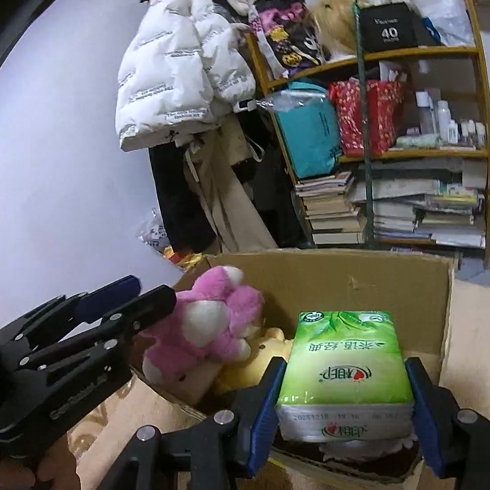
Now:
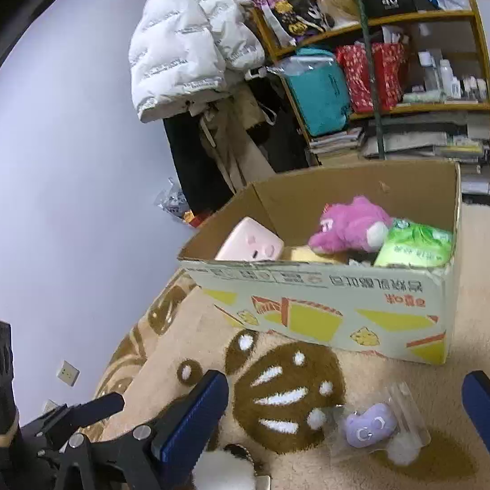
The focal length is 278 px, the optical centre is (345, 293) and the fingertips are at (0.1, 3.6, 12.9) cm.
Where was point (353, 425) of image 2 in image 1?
out of view
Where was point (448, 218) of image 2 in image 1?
[435, 334]
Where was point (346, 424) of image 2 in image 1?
out of view
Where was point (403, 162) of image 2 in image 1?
[381, 251]
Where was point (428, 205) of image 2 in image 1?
[410, 309]
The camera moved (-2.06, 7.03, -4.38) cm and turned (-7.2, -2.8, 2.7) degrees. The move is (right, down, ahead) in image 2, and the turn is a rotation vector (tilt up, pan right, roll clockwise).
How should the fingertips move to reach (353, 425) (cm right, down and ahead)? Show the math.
Match in image 1: out of view, so can't triangulate
Depth ≈ 19.7 cm
Right of the camera ≈ 0.7 cm
Down from the camera ≈ 10.2 cm
From the fingertips = (right, down, depth) - fingertips = (0.7, 10.2, 19.7) - (0.1, 3.6, 12.9) = (0.6, 6.6, 6.8) cm
Would the fingertips close on that exact spot? no
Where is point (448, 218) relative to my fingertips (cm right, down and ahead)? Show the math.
Match in image 1: (435, 334)
Lens distortion: too large to triangulate
Depth ≈ 25.8 cm
Right of the camera ≈ 10.4 cm
Down from the camera ≈ -7.5 cm
From the fingertips = (right, down, depth) - fingertips = (10.4, -7.5, 25.8) - (0.1, 3.6, 12.9) = (10.3, -11.1, 12.9) cm
Would the fingertips close on that exact spot? no
